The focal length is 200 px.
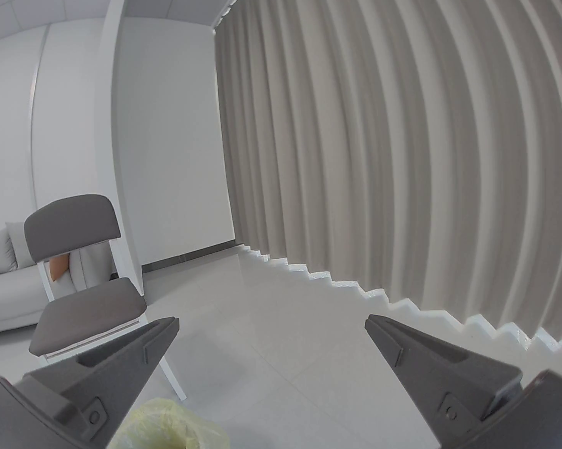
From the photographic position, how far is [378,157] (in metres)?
0.944

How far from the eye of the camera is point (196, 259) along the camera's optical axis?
2078mm

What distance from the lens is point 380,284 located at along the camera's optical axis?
3.653ft

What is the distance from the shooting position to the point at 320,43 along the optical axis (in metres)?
0.973

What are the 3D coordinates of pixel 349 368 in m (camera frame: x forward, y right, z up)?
(0.673, 0.278, -0.571)

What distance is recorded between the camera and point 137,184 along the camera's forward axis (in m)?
1.669

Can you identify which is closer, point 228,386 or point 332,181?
point 228,386

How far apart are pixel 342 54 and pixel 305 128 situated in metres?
0.516

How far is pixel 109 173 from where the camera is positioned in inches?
38.45

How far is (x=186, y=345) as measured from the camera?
850 millimetres

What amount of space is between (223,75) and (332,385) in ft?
9.068

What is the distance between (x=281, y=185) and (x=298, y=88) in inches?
28.29

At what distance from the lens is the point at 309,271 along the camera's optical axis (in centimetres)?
147.5

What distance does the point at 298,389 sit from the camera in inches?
23.90

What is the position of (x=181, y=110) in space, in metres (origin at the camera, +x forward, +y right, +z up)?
(1.847, -1.081, 1.254)

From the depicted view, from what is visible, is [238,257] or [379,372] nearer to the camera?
[379,372]

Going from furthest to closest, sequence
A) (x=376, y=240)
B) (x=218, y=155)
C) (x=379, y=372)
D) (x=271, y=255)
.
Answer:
1. (x=218, y=155)
2. (x=271, y=255)
3. (x=376, y=240)
4. (x=379, y=372)

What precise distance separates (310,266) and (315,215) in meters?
0.380

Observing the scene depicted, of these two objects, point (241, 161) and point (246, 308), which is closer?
point (246, 308)

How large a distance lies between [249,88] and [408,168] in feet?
5.068

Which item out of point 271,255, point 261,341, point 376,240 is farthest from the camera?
point 271,255

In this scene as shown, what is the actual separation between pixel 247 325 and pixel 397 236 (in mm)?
902

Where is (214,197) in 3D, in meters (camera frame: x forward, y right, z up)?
(2.207, -0.757, 0.315)
